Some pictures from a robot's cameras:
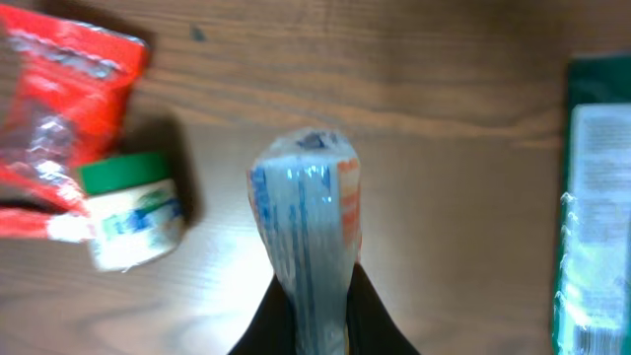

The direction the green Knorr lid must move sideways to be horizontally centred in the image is right.
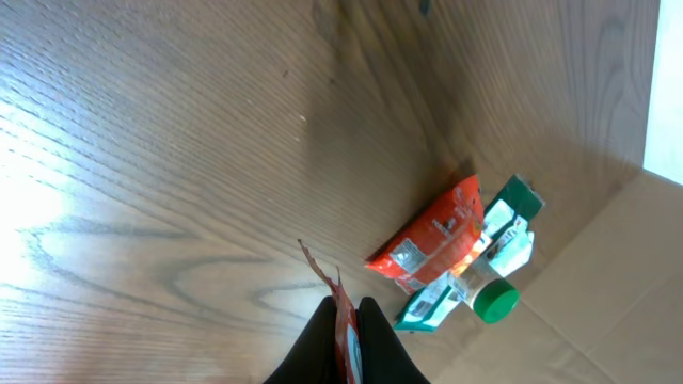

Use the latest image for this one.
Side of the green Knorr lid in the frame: right.
